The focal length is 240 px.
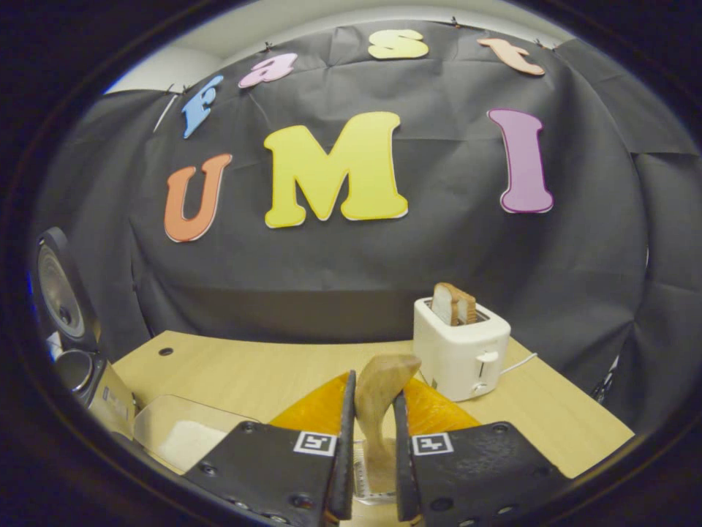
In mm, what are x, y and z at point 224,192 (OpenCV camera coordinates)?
(-375, -236, 585)

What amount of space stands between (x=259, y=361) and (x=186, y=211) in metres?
0.571

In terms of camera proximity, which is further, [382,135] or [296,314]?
[296,314]

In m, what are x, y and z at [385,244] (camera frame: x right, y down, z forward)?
(0.076, -0.049, 0.514)

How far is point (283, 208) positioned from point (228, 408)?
1.736 feet

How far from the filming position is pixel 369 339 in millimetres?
587

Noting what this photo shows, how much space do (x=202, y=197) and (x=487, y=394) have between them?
0.924 metres

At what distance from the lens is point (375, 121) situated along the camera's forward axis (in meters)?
0.475

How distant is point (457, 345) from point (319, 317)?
372 mm

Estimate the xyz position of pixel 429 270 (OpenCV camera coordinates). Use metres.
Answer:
(0.176, 0.017, 0.505)

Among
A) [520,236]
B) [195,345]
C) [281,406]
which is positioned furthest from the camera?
[195,345]

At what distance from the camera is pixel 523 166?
0.381m

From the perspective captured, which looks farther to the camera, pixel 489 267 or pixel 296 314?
pixel 296 314

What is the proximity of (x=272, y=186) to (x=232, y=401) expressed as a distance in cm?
57.7

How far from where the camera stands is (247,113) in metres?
0.554

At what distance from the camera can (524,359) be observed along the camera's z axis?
1.266 ft

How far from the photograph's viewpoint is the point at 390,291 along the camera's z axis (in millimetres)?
533

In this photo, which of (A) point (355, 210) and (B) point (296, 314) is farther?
(B) point (296, 314)

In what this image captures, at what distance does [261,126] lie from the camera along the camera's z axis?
1.800 ft

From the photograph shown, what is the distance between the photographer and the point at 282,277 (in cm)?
57.3

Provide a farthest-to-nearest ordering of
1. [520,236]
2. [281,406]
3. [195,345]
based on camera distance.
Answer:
[195,345] → [520,236] → [281,406]

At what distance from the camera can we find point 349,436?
0.224 feet

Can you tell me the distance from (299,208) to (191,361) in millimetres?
564
